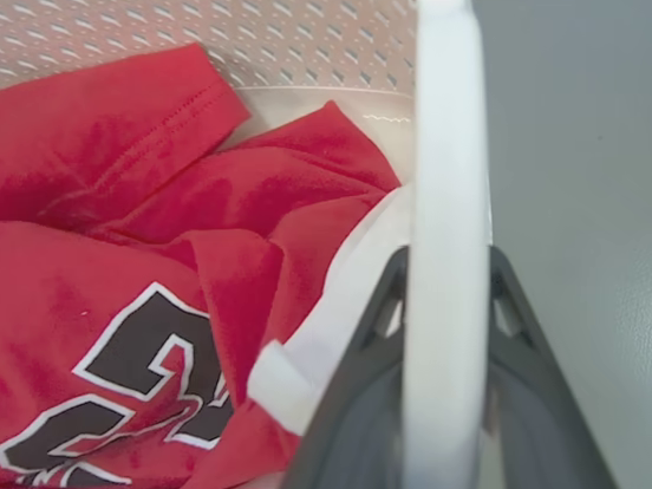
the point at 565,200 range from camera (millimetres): 212
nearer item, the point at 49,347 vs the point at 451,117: point at 451,117
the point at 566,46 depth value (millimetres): 215
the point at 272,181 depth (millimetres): 228
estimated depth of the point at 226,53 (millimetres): 234
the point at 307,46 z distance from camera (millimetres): 213
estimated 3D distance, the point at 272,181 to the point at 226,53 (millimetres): 54
